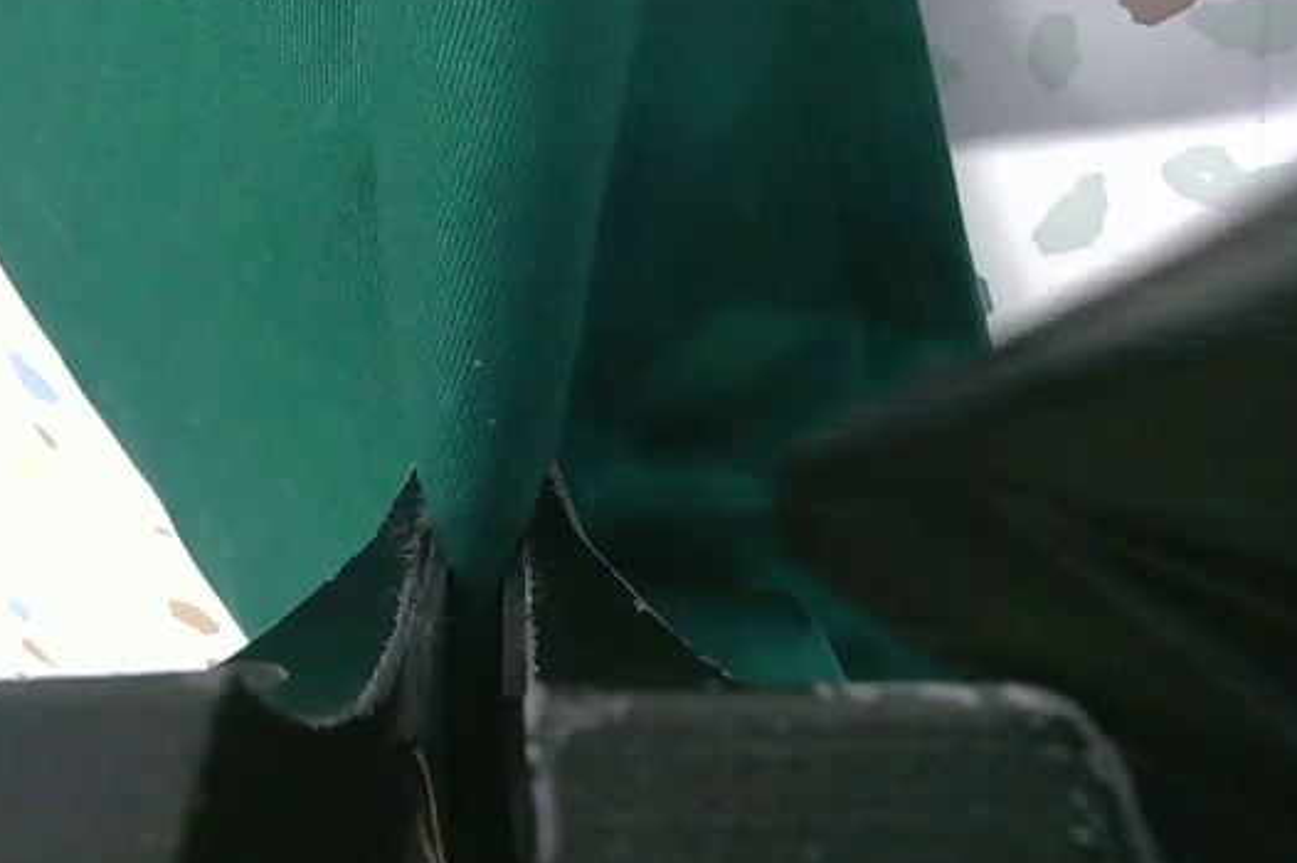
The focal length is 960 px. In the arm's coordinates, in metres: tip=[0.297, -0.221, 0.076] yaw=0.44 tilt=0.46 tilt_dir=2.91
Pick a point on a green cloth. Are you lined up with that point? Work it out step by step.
Green cloth: pixel (417, 89)
Spot straight below the gripper: (614, 281)
Error right in the picture ≈ -0.001 m
Error up in the picture ≈ 0.066 m
Picture right, in the arm's axes = (cos(yaw), sin(yaw)) = (cos(0.44), sin(0.44)) = (0.905, 0.426)
Picture up, in the arm's axes = (-sin(yaw), cos(yaw)) = (-0.426, 0.905)
Move = error right × picture right + error up × picture up = -0.001 × (0.905, 0.426) + 0.066 × (-0.426, 0.905) = (-0.029, 0.059) m
New position = tip + move = (0.297, -0.221) + (-0.029, 0.059) = (0.268, -0.162) m
Distance to move = √((-0.029)² + 0.059²) = 0.066 m
Lined up (within 0.02 m)? 0.066 ≥ 0.02, so no
